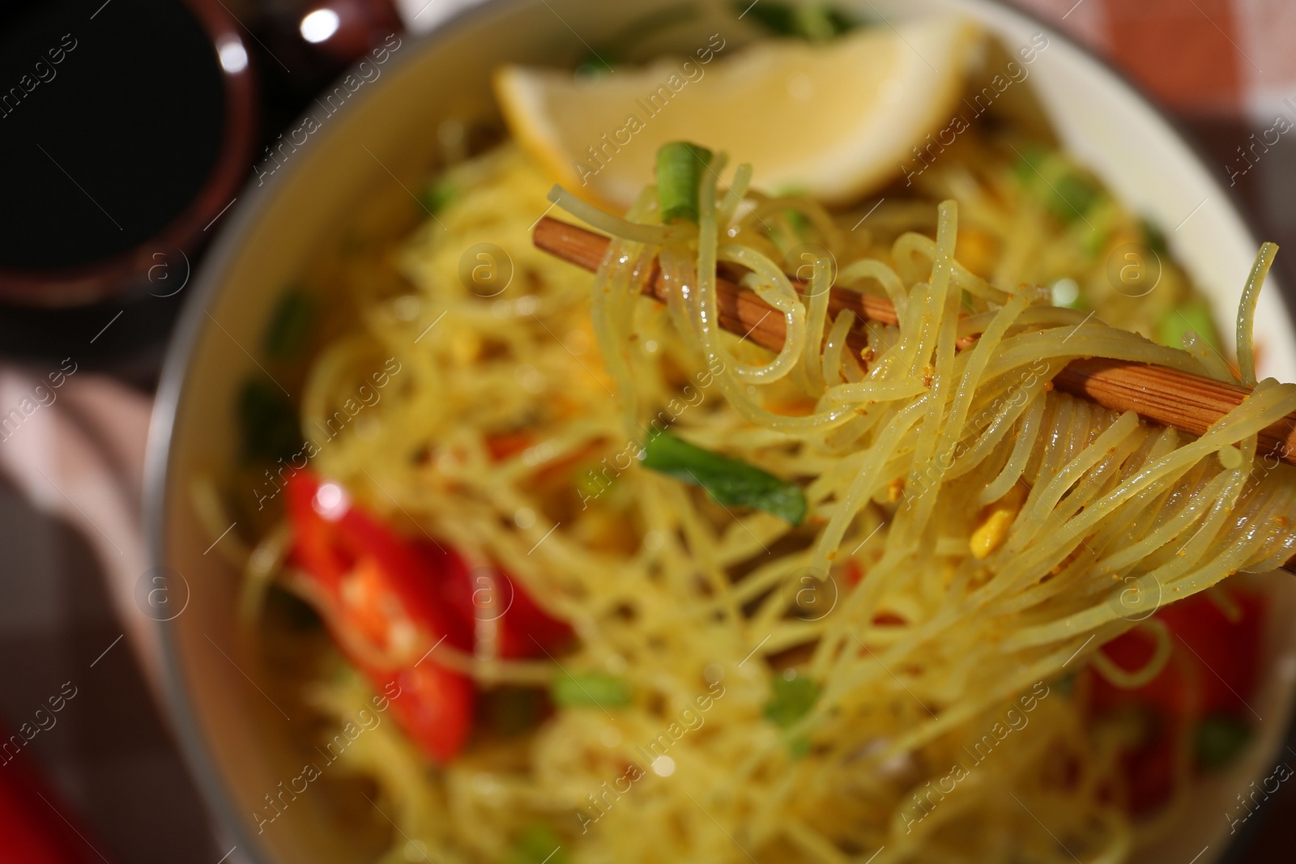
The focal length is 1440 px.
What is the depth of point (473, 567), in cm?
21.0
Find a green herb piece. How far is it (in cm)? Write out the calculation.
Position in the image: (725, 477)
Endpoints: (645, 446), (805, 509)
Apparent size = √((805 - 645)² + (509 - 446)²) = 172 px
Physical size ≈ 1.9 cm
Depth = focal length · physical size / apparent size = 1440 · 1.9 / 172 = 15.9 cm
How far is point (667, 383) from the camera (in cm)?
20.8
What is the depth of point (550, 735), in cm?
21.4
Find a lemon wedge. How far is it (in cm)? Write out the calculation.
Position in the image: (751, 112)
Endpoints: (513, 135), (961, 88)
Apparent size = √((961 - 513)² + (135 - 88)²) = 450 px
Physical size ≈ 6.6 cm
Depth = focal length · physical size / apparent size = 1440 · 6.6 / 450 = 21.1 cm
